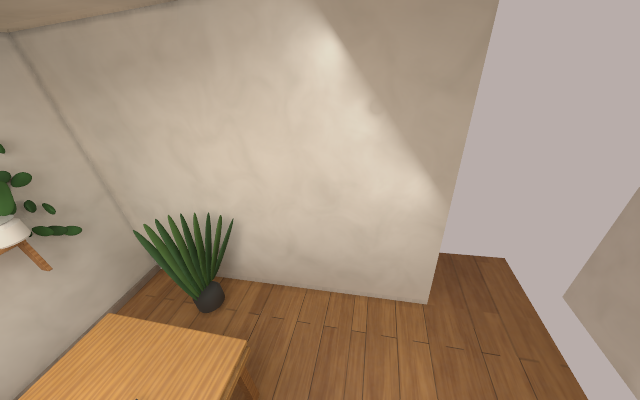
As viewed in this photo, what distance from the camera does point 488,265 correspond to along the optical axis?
2796 mm

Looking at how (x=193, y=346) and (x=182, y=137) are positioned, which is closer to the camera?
(x=193, y=346)

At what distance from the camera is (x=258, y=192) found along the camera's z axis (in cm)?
215.3

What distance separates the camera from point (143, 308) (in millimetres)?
2711

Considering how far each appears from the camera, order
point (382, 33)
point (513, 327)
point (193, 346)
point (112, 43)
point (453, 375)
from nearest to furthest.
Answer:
point (382, 33)
point (193, 346)
point (112, 43)
point (453, 375)
point (513, 327)

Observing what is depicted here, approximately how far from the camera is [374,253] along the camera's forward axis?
2233mm

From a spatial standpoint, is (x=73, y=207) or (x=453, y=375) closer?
(x=453, y=375)

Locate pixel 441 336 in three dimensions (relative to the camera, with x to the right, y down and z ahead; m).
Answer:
(1.122, 1.260, 2.162)

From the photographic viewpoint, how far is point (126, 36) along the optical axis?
167.2 cm

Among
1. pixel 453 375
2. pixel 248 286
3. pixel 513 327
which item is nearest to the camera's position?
pixel 453 375

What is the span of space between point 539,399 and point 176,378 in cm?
252.7

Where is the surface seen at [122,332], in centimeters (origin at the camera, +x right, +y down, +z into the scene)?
(-140.6, 94.3, 166.7)

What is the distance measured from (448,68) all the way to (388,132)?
0.480m

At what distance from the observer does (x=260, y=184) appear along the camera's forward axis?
2100 mm

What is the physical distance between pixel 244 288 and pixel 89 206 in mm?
1832

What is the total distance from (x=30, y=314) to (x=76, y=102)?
189.9 centimetres

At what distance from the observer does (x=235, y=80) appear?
5.467 ft

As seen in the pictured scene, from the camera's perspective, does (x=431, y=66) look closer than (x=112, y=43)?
Yes

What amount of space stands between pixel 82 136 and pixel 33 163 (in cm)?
42.4

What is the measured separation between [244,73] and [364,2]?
2.842 ft

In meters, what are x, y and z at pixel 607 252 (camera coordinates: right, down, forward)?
(2.381, 0.435, 1.939)

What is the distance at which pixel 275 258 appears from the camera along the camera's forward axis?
2.588 metres

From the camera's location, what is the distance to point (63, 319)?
226.4 centimetres
